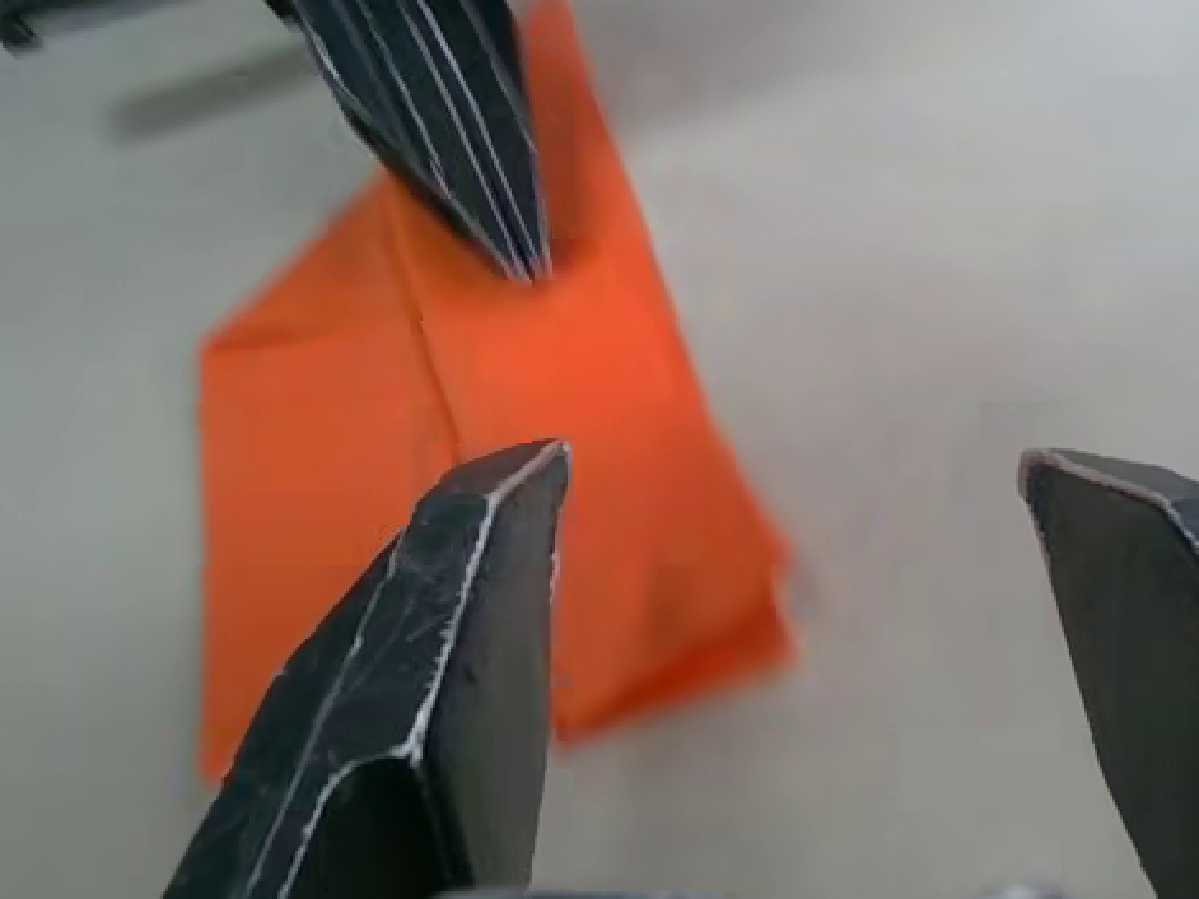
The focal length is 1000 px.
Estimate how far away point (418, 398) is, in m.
0.149
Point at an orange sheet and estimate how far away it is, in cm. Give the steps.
Location: (388, 362)
Endpoints: (207, 512), (676, 326)
Size in the image = sqrt((676 - 207)^2 + (512 - 326)^2) = 505 px
Physical size: about 7.2 cm
Depth = focal length * physical size / size in the image = 1000 * 7.2 / 505 = 14.3 cm
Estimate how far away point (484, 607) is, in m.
0.072
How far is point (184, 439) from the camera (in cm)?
14.6
